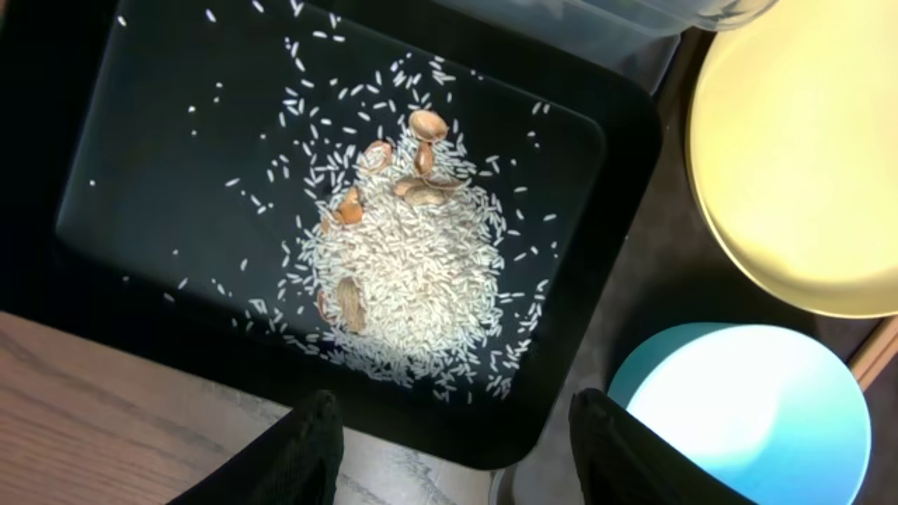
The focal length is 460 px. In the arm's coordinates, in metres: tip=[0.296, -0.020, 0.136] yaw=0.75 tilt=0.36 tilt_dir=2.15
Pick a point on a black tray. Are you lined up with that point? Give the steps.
Black tray: pixel (63, 288)
Where the gripper would land: (433, 293)
Offset right in the image ~ -0.183 m
Offset up in the image ~ 0.003 m
Image right, in the arm's axes = (cos(yaw), sin(yaw)) = (cos(0.75), sin(0.75)) = (0.732, 0.682)
Image up, in the arm's axes = (-sin(yaw), cos(yaw)) = (-0.682, 0.732)
Move = offset right * image right + offset up * image up = -0.183 * (0.732, 0.682) + 0.003 * (-0.682, 0.732) = (-0.136, -0.123) m
New position = tip + move = (0.296, -0.020) + (-0.136, -0.123) = (0.160, -0.143) m
Length of the move = sqrt((-0.136)**2 + (-0.123)**2) = 0.183 m
Lined up (within 0.02 m)? 0.183 >= 0.02, so no
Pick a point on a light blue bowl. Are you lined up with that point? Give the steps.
Light blue bowl: pixel (740, 392)
Where the gripper would land: (433, 293)
Offset right in the image ~ 0.168 m
Offset up in the image ~ -0.057 m
Image right, in the arm's axes = (cos(yaw), sin(yaw)) = (cos(0.75), sin(0.75)) = (0.732, 0.682)
Image up, in the arm's axes = (-sin(yaw), cos(yaw)) = (-0.682, 0.732)
Move = offset right * image right + offset up * image up = 0.168 * (0.732, 0.682) + (-0.057) * (-0.682, 0.732) = (0.162, 0.073) m
New position = tip + move = (0.296, -0.020) + (0.162, 0.073) = (0.458, 0.053) m
Length of the move = sqrt(0.162**2 + 0.073**2) = 0.178 m
Lined up (within 0.02 m)? 0.178 >= 0.02, so no
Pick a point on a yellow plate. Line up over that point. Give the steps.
Yellow plate: pixel (793, 121)
Where the gripper would land: (433, 293)
Offset right in the image ~ 0.186 m
Offset up in the image ~ 0.089 m
Image right, in the arm's axes = (cos(yaw), sin(yaw)) = (cos(0.75), sin(0.75)) = (0.732, 0.682)
Image up, in the arm's axes = (-sin(yaw), cos(yaw)) = (-0.682, 0.732)
Move = offset right * image right + offset up * image up = 0.186 * (0.732, 0.682) + 0.089 * (-0.682, 0.732) = (0.075, 0.192) m
New position = tip + move = (0.296, -0.020) + (0.075, 0.192) = (0.371, 0.172) m
Length of the move = sqrt(0.075**2 + 0.192**2) = 0.206 m
Lined up to begin with (within 0.02 m)? 0.206 >= 0.02, so no
